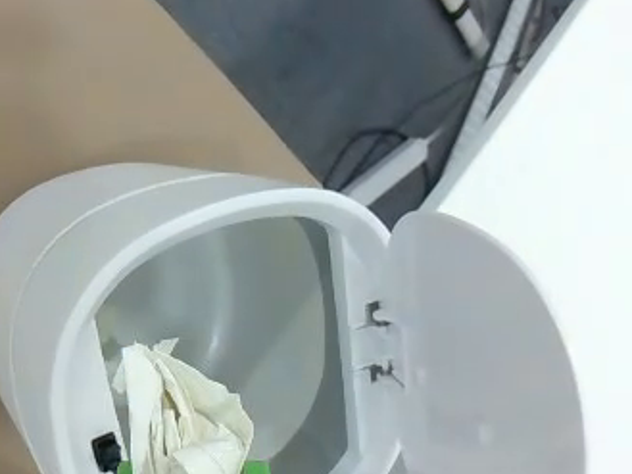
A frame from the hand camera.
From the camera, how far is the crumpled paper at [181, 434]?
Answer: It's about 4.9in away.
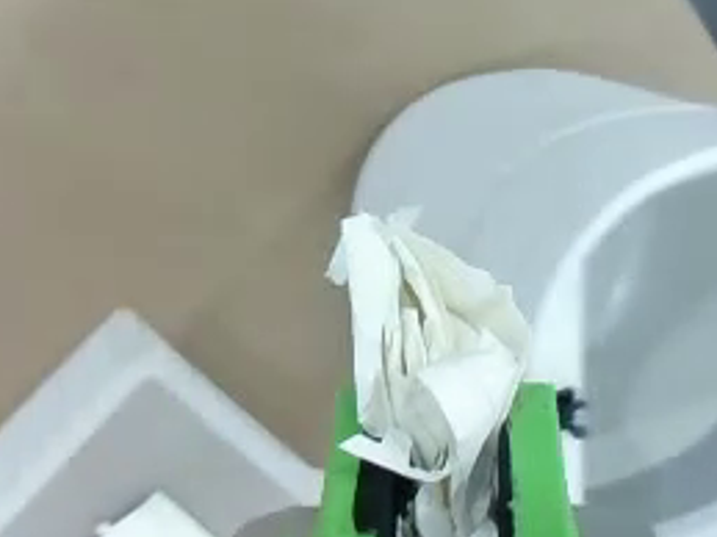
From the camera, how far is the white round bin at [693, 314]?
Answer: It's about 14.8in away.
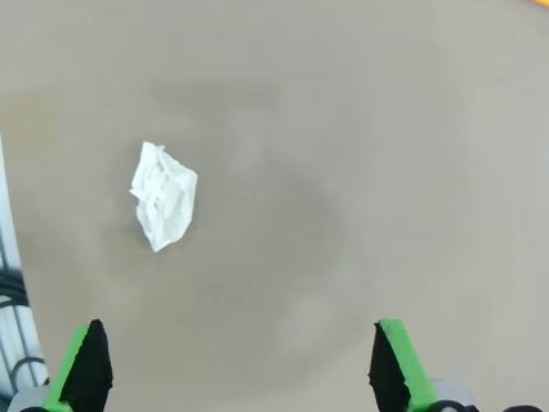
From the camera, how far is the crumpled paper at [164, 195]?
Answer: It's about 11.2in away.
